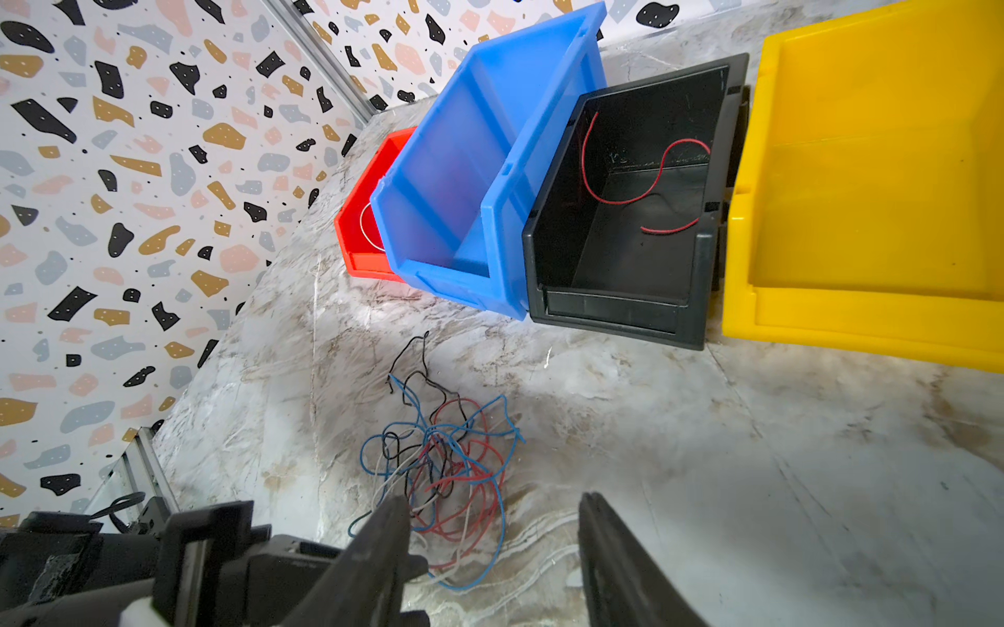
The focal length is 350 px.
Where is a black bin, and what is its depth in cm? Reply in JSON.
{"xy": [615, 279], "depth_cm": 28.9}
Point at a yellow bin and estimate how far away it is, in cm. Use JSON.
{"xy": [866, 264], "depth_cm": 21.0}
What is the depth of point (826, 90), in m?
0.23
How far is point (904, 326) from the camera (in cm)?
16.0
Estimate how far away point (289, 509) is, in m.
0.35
